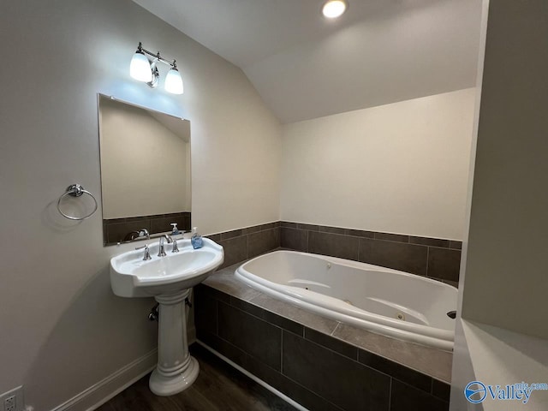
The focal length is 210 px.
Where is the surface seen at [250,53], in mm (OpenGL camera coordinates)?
(-200, 1294, -1830)

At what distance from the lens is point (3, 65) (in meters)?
0.94

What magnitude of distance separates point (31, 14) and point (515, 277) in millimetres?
2046

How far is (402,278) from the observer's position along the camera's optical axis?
6.15 ft

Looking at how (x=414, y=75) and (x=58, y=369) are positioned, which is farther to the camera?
(x=414, y=75)

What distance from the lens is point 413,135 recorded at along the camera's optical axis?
1.88m

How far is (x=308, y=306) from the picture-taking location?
136 cm

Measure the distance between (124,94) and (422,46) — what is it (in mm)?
2031

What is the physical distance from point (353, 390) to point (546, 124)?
49.7 inches

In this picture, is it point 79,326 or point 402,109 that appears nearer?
point 79,326

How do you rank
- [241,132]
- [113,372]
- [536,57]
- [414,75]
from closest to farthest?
[536,57]
[113,372]
[414,75]
[241,132]

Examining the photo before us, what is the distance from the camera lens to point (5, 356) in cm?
100

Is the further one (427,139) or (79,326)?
(427,139)

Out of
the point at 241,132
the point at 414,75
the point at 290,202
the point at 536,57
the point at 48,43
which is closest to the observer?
the point at 536,57

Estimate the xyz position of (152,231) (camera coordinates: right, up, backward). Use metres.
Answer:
(-0.88, -0.19, -1.55)

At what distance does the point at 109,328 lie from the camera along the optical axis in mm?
1343

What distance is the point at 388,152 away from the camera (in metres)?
2.01

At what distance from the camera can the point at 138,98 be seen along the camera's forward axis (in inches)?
55.1

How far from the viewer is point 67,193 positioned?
1138 mm

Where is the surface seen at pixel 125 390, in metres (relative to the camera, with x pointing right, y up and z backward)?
(-0.96, -1.19, -1.39)

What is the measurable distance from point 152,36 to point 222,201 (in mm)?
1281

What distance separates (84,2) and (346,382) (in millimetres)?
2421

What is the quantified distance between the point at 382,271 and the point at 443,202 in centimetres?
78
